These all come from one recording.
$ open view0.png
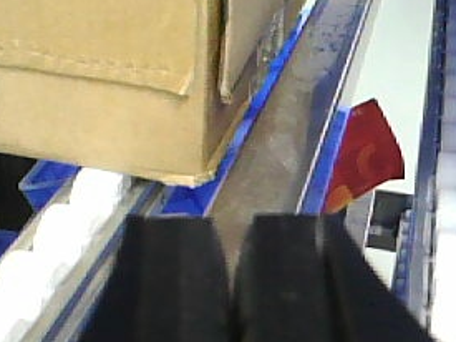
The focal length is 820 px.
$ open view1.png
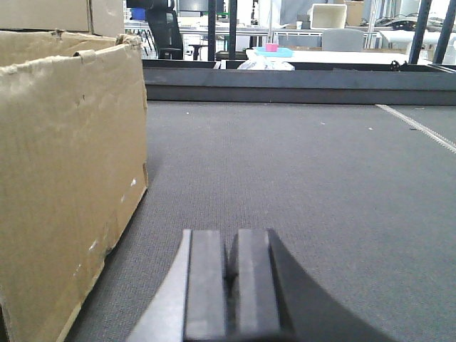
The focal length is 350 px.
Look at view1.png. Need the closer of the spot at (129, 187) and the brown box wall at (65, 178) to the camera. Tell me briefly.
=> Looks like the brown box wall at (65, 178).
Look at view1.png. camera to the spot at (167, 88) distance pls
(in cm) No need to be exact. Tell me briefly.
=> About 91 cm.
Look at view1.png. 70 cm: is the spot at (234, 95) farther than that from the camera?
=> yes
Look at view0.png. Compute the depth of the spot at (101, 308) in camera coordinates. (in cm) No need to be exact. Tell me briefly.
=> Close to 9 cm.
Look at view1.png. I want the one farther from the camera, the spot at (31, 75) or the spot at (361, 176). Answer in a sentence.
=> The farther one is the spot at (361, 176).
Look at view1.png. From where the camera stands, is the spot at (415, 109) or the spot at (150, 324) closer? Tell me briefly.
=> Should be the spot at (150, 324).
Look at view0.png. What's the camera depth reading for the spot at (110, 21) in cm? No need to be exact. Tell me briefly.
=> 35 cm, roughly.
